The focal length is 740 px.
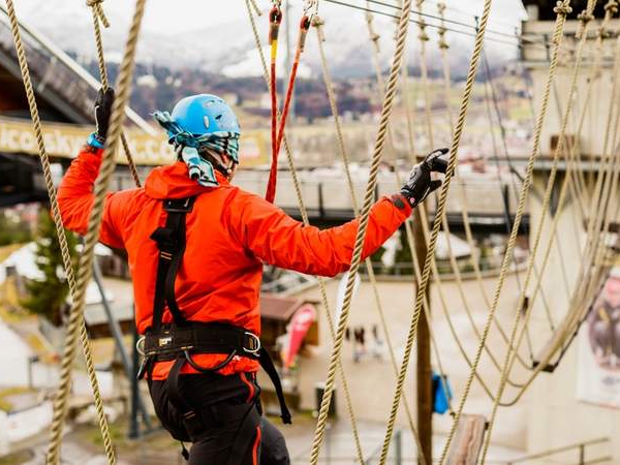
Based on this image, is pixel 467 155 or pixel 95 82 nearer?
pixel 95 82

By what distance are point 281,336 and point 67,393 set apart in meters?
13.2

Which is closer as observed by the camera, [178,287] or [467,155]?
[178,287]

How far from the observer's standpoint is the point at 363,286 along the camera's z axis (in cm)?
2175

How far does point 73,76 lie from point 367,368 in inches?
292

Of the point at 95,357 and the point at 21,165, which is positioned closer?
the point at 21,165

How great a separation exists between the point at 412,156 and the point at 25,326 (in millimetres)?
17777

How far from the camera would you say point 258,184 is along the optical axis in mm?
13102

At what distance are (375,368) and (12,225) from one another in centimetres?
1982

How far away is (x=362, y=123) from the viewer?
154 feet

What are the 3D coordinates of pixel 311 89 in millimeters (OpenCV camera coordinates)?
(118, -10961, 56660)

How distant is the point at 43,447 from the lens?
420 inches

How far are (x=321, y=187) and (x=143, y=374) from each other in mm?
10365

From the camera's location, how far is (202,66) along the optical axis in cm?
7890

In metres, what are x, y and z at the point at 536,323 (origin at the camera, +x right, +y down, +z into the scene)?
(2.92, 1.18, 9.55)

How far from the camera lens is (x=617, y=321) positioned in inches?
351

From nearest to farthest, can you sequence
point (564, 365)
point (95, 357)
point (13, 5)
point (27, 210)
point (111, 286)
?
point (13, 5), point (564, 365), point (95, 357), point (111, 286), point (27, 210)

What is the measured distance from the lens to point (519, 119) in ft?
168

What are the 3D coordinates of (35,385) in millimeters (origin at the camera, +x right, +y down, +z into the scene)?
(-5404, 3022, 14522)

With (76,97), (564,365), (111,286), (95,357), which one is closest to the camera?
(564,365)

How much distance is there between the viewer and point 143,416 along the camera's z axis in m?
11.4

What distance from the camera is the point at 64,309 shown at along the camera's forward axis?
1771 cm

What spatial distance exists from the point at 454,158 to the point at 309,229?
0.46m
